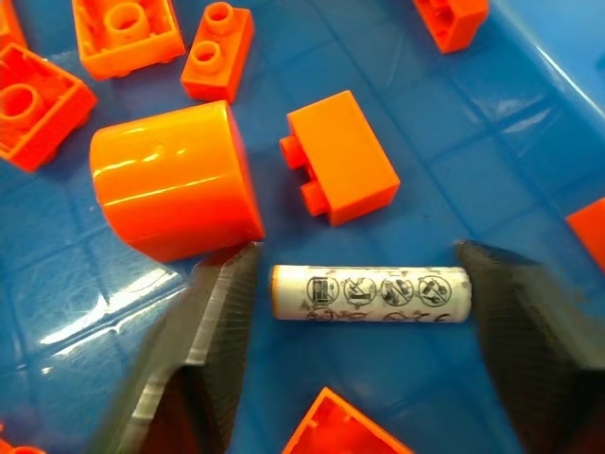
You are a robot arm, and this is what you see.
<question>I'm trying to tell which is farther from the camera, the point at (276, 89) or the battery at (371, 293).</question>
<answer>the point at (276, 89)</answer>
<question>How far is the point at (167, 372) from where the picture was taken?</question>
<answer>57 mm</answer>
<question>The point at (80, 292) — depth?</question>
<answer>109 mm</answer>
<question>How far off is the point at (275, 206) from whoever took this picture?</question>
<answer>112 mm</answer>
